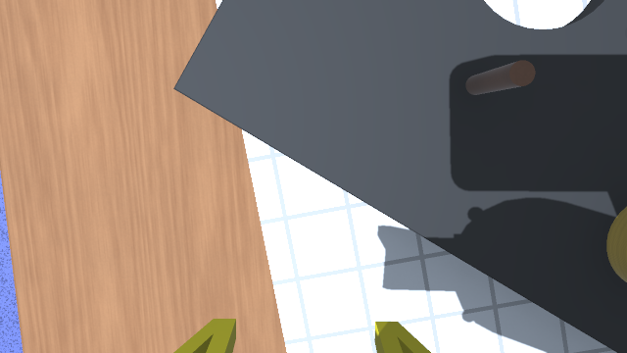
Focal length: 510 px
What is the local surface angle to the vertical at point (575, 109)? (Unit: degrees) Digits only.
90
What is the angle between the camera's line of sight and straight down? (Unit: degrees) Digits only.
6
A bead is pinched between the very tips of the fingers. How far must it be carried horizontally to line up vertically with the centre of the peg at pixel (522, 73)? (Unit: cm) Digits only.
7.8
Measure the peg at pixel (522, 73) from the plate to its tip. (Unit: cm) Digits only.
4.4
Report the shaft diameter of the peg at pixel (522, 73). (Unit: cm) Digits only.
0.7
